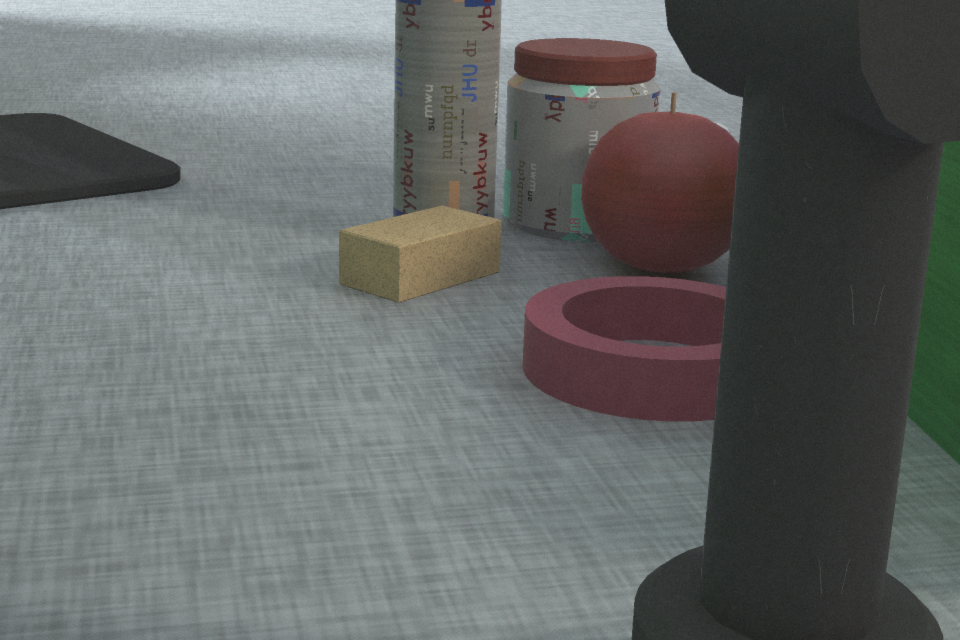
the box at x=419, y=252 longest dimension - 81 mm
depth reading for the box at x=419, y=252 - 653 mm
